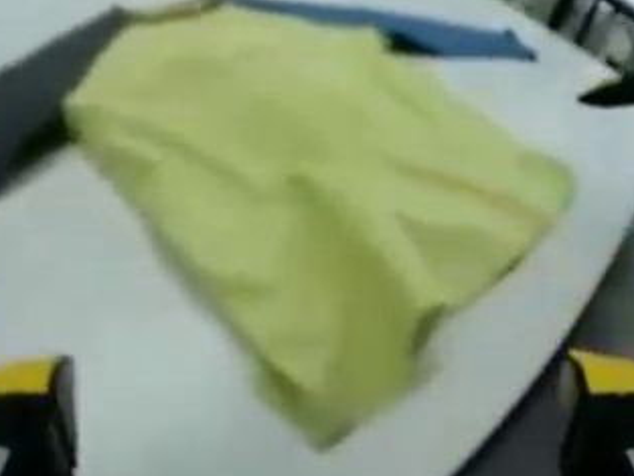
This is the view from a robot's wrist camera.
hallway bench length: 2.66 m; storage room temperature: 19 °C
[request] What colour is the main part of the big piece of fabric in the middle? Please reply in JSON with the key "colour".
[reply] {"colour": "yellow-green"}
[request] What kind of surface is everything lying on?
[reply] It is lying on a smooth white tabletop.
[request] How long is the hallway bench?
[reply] The hallway bench is 2.66 m long.
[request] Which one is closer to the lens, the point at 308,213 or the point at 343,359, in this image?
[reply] The point at 343,359
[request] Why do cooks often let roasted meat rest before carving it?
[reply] To help it keep its juices
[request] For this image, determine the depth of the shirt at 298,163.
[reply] 26.2 cm
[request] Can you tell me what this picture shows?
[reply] A slightly blurry view of a long-sleeved shirt spread out on a table, with parts of a gripper at the lower corners.
